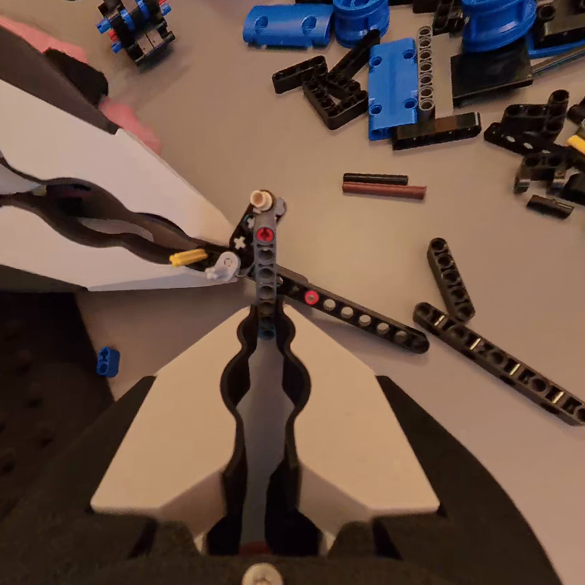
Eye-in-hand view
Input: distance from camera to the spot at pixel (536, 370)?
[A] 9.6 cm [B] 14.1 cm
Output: [B] 14.1 cm
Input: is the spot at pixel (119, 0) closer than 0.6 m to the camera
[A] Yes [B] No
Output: [A] Yes
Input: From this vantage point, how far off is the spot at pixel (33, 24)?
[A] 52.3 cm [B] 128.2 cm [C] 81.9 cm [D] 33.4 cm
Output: [D] 33.4 cm
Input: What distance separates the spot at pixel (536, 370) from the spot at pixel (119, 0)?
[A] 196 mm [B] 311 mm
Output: [B] 311 mm
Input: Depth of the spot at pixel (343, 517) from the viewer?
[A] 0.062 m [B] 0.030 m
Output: [A] 0.062 m
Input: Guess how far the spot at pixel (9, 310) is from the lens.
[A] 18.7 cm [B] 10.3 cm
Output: [A] 18.7 cm
